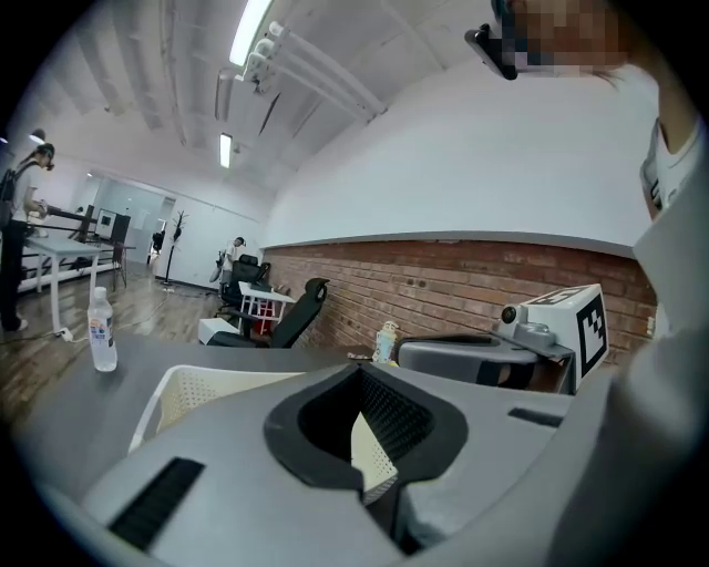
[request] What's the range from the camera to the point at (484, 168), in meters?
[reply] 0.547 meters
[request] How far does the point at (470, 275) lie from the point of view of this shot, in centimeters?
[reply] 67.0 centimeters
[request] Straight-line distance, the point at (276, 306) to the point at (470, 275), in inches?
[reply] 83.5 inches
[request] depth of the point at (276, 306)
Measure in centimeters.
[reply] 206.7 centimeters
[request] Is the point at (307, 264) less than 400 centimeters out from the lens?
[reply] Yes
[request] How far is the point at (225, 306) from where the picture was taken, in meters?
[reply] 2.716 meters
